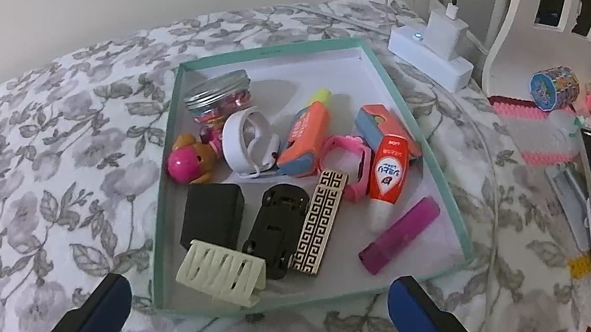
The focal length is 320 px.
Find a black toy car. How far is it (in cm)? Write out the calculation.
Position in the image: (277, 229)
Edges: (254, 221), (298, 239)
Span in pixels = sqrt((298 - 254)^2 + (239 - 221)^2) = 48 px
Actual span: about 3.4 cm
Distance from the camera = focal length * actual span / span in pixels = 320 * 3.4 / 48 = 22.7 cm
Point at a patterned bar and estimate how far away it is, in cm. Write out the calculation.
Position in the image: (318, 223)
Edges: (301, 272), (334, 170)
Span in pixels = sqrt((334 - 301)^2 + (272 - 170)^2) = 107 px
Actual span: about 7.9 cm
Distance from the camera = focal length * actual span / span in pixels = 320 * 7.9 / 107 = 23.6 cm
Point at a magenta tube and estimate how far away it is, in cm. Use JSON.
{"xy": [400, 236], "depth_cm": 21.9}
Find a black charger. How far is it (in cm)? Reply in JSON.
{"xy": [213, 216], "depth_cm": 23.2}
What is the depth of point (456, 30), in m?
0.27
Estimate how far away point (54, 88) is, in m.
0.45
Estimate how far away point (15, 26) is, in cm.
46.2
